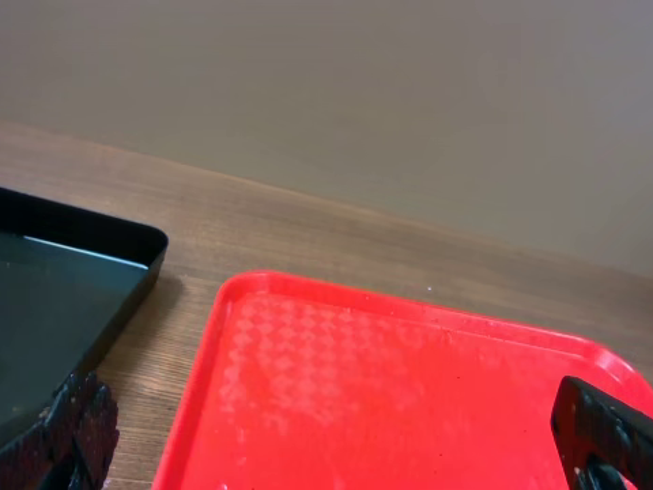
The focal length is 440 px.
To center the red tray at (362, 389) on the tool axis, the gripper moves 2.2 cm to the right and 17.0 cm down.
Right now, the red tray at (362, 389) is 24.8 cm from the gripper tips.
